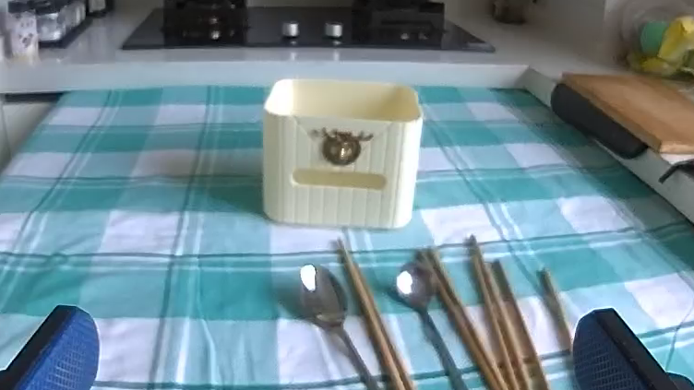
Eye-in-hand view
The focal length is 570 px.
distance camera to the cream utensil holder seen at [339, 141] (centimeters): 56.6
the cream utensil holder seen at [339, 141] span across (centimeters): 15.8
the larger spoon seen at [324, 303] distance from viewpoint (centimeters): 47.1
